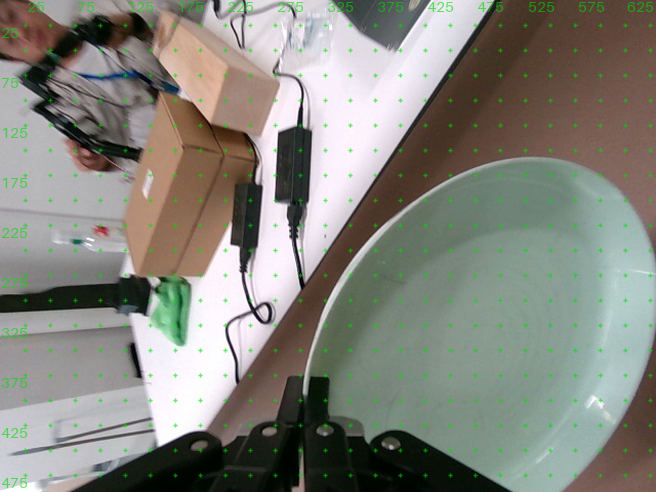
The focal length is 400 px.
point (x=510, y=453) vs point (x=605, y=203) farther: Point (x=510, y=453).
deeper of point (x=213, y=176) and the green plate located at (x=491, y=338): Point (x=213, y=176).
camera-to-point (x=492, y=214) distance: 16.6cm.
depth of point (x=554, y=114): 31.4cm.
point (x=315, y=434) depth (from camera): 11.6cm.
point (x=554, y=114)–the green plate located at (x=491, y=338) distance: 22.0cm.
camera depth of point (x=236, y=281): 72.4cm.
